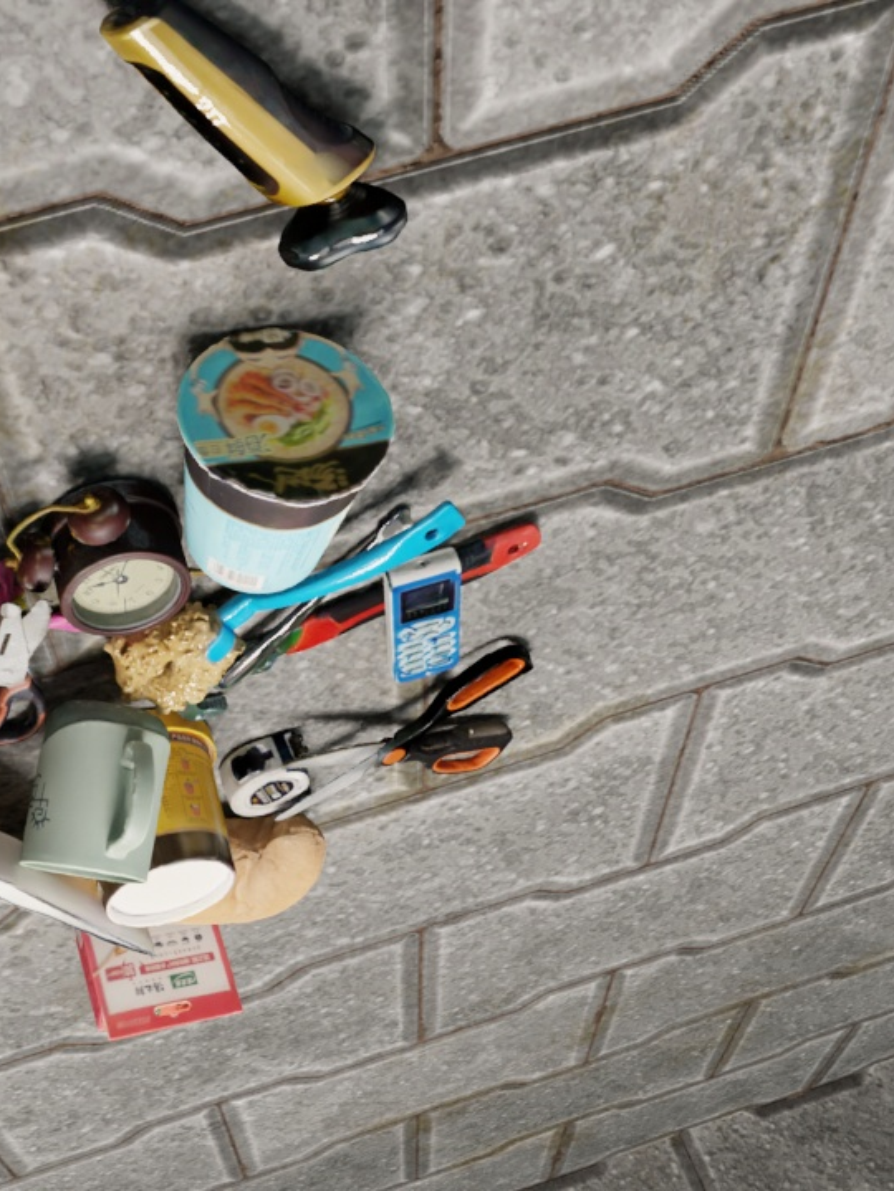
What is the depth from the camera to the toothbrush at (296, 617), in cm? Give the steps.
Edge pixels: (220, 687), (413, 517)
Real span across the view ≈ 16.6 cm
Span in the image = √((413 − 220)² + (687 − 517)²) = 257 px
Focal length ≈ 1520 px
Depth = focal length × real span ÷ span in the image = 1520 × 16.6 ÷ 257 = 98.2 cm
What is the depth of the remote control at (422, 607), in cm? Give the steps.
Edge pixels: (420, 557), (432, 676)
Real span across the view ≈ 7.9 cm
Span in the image = √((432 − 420)² + (676 − 557)²) = 120 px
Depth = focal length × real span ÷ span in the image = 1520 × 7.9 ÷ 120 = 100.1 cm
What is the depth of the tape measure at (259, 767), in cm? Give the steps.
Edge pixels: (218, 772), (308, 772)
Real span across the view ≈ 6.7 cm
Span in the image = 308 − 218 = 90 px
Depth = focal length × real span ÷ span in the image = 1520 × 6.7 ÷ 90 = 113.2 cm
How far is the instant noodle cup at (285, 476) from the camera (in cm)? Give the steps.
Edge pixels: (278, 327), (278, 591)
Real span across the view ≈ 14.2 cm
Span in the image = 591 − 327 = 264 px
Depth = focal length × real span ÷ span in the image = 1520 × 14.2 ÷ 264 = 81.8 cm
